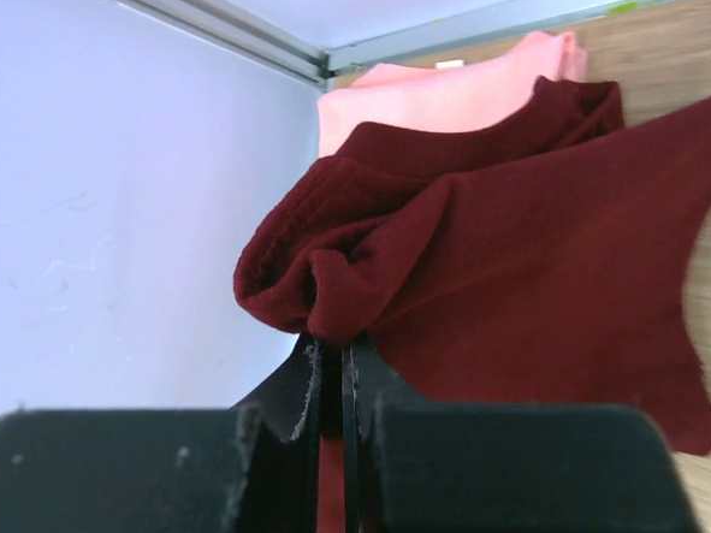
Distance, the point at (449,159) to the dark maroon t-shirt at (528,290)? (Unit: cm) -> 6 centimetres
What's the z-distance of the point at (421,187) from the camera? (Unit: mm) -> 165 millimetres
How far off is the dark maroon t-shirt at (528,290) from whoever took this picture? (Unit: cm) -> 19 centimetres
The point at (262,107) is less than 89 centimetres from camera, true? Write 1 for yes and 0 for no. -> 1
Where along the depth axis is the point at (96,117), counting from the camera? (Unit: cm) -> 38 centimetres
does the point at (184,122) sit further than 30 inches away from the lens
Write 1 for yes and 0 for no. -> 0
